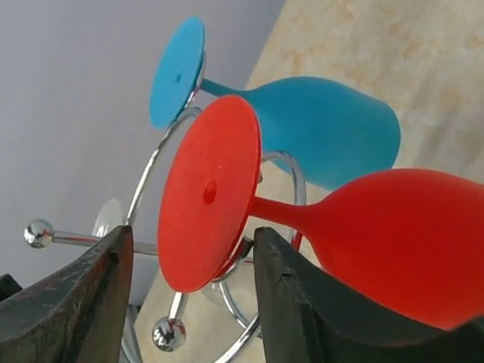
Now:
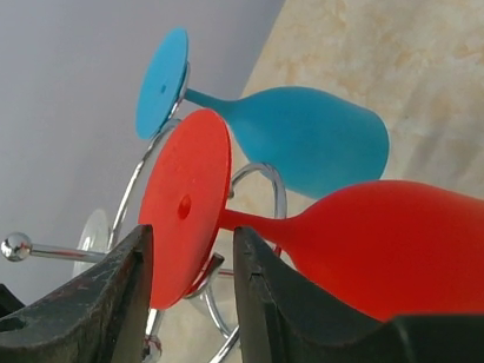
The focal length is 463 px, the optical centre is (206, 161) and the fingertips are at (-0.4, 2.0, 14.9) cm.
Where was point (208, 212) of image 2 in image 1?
[237, 197]
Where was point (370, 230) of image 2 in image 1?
[391, 214]
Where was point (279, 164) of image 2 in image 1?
[294, 152]
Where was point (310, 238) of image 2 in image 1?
[330, 226]
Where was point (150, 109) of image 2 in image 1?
[165, 98]
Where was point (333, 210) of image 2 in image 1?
[353, 198]
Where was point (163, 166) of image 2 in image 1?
[186, 153]
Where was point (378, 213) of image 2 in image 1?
[398, 198]
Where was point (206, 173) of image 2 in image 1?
[233, 159]
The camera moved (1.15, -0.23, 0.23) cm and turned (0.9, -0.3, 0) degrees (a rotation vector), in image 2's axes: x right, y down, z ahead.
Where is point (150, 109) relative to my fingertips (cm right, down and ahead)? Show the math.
Same point in image 1: (165, 98)
Lens distortion: small
Corrected for the turn = (165, 98) rotated by (-0.9, 0.3, 0) degrees = (168, 105)
Disparity in x = 168 - 150 = 18 px
Pixels from centre = 168 - 206 = -38 px
Depth = (focal length * move right - pixels from centre * move ahead) / disparity = (463 * 1.15 - (-38) * 0.23) / 18 = (532.45 - (-8.74)) / 18 = 541.19 / 18 = 30.1 cm
Right of the camera = (x - centre x) * depth / focal length = (150 - 206) * 30.1 / 463 = -3.6 cm
Down from the camera = (y - centre y) * depth / focal length = (109 - 161) * 30.1 / 463 = -3.4 cm
Offset = (right, down, depth) - fingertips = (-3.6, -3.4, 30.1) - (-0.4, 2.0, 14.9) = (-3.2, -5.4, 15.2) cm
Would the fingertips close on that exact spot? no
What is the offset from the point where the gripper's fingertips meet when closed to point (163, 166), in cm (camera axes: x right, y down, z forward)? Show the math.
Same point in image 1: (186, 153)
Lens distortion: small
Corrected for the turn = (186, 153) rotated by (-0.9, 0.3, 0) degrees = (188, 160)
Disparity in x = 188 - 163 = 25 px
Pixels from centre = 188 - 206 = -18 px
Depth = (focal length * move right - pixels from centre * move ahead) / disparity = (463 * 1.15 - (-18) * 0.23) / 25 = (532.45 - (-4.14)) / 25 = 536.59 / 25 = 21.5 cm
Right of the camera = (x - centre x) * depth / focal length = (163 - 206) * 21.5 / 463 = -2.0 cm
Down from the camera = (y - centre y) * depth / focal length = (166 - 161) * 21.5 / 463 = 0.2 cm
Offset = (right, down, depth) - fingertips = (-2.0, 0.2, 21.5) - (-0.4, 2.0, 14.9) = (-1.6, -1.8, 6.6) cm
Would the fingertips close on that exact spot? no
